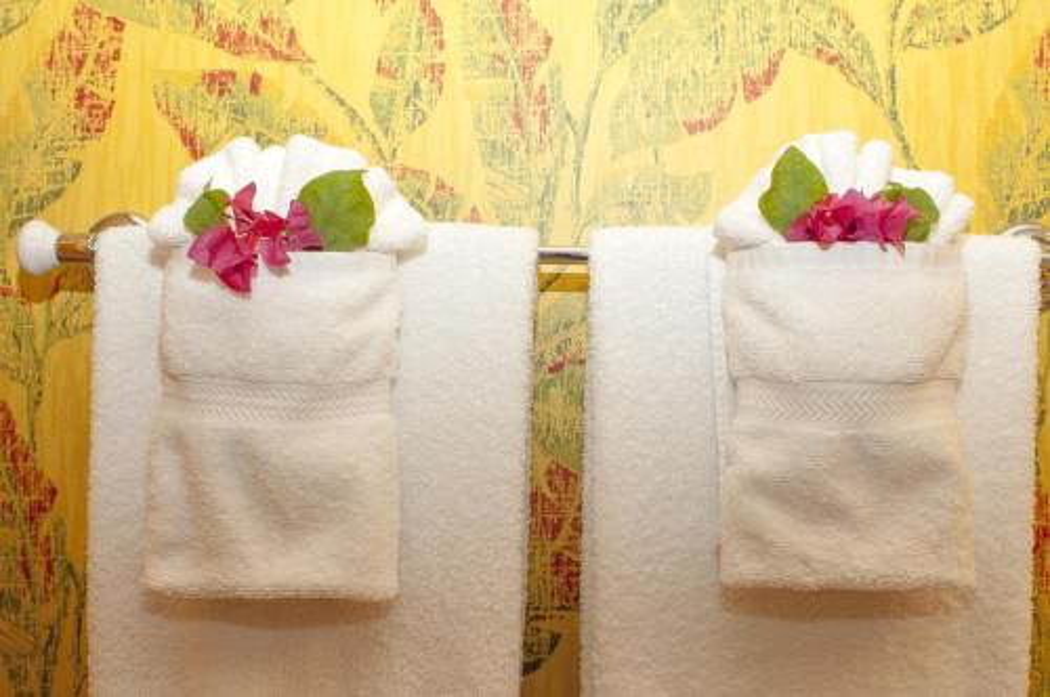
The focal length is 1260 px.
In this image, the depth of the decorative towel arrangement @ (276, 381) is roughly 0.94 metres.
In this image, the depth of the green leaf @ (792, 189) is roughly 0.94 metres.
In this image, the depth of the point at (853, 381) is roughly 0.92 metres.
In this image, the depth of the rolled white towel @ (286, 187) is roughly 0.96 metres.
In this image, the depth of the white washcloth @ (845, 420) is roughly 0.92 metres.
